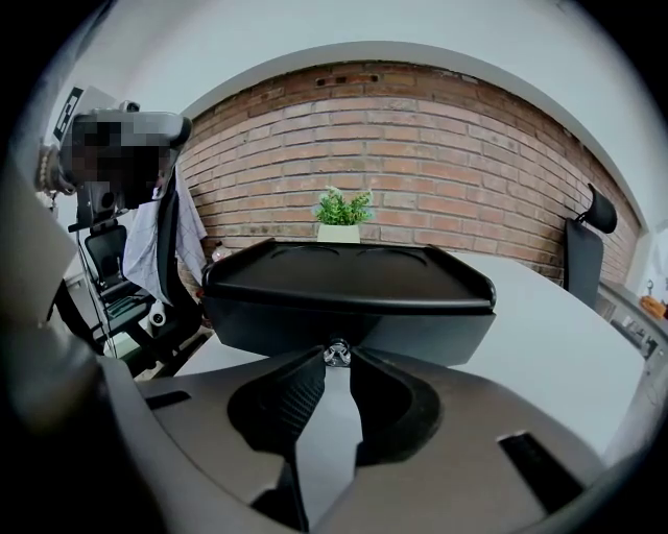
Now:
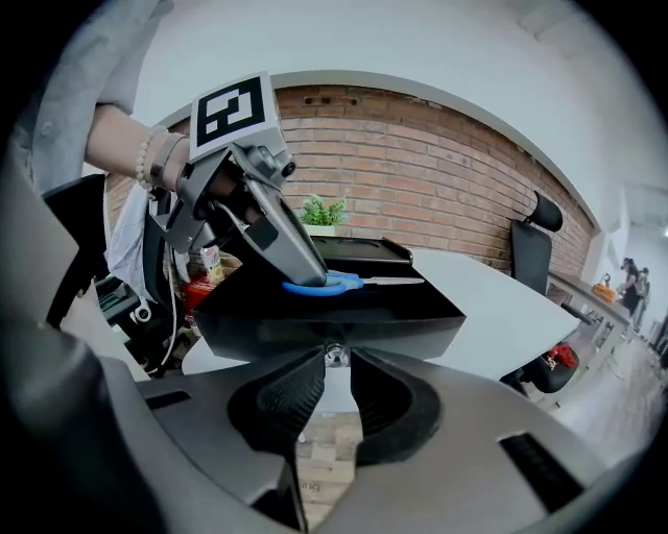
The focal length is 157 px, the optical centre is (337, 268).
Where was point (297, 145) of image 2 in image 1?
[312, 132]
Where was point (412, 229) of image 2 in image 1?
[455, 228]
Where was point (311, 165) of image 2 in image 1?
[329, 153]
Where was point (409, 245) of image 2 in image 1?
[451, 248]
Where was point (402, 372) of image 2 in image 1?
on the gripper
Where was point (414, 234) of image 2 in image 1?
[457, 234]
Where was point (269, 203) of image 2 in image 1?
moved
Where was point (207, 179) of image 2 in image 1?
moved
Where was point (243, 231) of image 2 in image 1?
moved
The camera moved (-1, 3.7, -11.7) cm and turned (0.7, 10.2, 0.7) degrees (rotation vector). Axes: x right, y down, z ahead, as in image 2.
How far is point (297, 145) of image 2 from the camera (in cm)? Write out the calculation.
Same point in image 1: (312, 132)
Lens distortion: too large to triangulate
Depth by eye ~ 57.5 cm
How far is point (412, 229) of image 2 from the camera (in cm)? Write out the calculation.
Same point in image 1: (455, 228)
Lens distortion: too large to triangulate
Depth by eye ~ 69.6 cm
